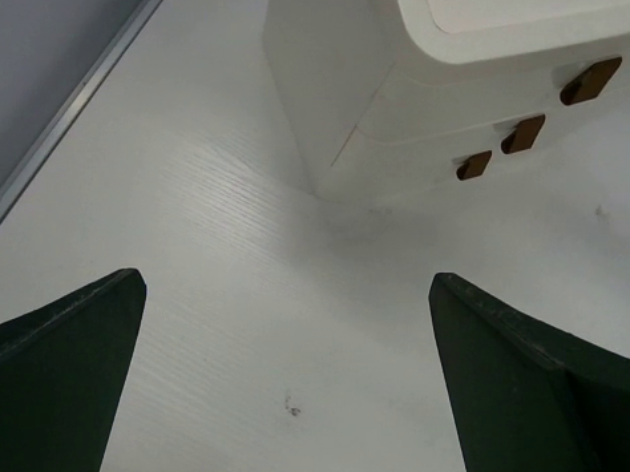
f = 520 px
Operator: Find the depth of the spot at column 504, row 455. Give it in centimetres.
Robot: 9.9 cm
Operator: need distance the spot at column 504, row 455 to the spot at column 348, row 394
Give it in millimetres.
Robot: 352 mm
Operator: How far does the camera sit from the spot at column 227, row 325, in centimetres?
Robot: 43.4 cm
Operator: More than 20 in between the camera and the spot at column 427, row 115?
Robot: Nope
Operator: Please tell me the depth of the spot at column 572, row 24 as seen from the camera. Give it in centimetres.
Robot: 25.1 cm
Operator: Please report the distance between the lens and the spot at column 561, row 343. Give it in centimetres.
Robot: 9.2 cm
